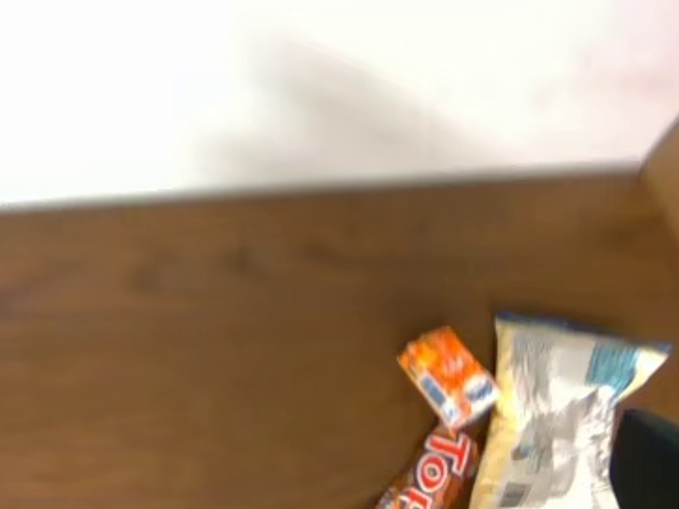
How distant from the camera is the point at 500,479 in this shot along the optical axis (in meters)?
0.455

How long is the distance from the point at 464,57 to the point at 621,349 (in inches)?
10.34

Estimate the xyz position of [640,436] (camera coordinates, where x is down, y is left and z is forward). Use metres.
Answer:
(0.027, -0.044, 0.094)

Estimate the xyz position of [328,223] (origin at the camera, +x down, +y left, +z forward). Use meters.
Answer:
(-0.030, 0.012, 0.598)

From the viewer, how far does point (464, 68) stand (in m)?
0.494

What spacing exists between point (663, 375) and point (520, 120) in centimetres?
26.1

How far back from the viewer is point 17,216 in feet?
1.813

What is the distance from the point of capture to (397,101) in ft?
1.690

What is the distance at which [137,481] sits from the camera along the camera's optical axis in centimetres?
45.6

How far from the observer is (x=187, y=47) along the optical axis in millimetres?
428

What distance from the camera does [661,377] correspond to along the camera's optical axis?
566 millimetres

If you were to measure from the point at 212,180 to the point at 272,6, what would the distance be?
0.195 metres

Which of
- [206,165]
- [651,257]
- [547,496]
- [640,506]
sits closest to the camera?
[640,506]

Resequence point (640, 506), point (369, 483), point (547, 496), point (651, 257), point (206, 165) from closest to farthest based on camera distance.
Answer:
point (640, 506) < point (547, 496) < point (369, 483) < point (206, 165) < point (651, 257)

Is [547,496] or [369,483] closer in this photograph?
[547,496]

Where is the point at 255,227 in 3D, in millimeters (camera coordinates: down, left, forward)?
(-26, 83, 585)

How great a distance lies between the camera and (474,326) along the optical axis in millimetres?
564

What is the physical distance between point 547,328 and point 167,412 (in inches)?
13.07

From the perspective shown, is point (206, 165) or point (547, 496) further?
point (206, 165)

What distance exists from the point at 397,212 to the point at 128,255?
0.265 m

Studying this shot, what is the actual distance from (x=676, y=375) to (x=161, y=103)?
1.659 ft

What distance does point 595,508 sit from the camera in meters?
0.417

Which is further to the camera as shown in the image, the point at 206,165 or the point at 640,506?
the point at 206,165
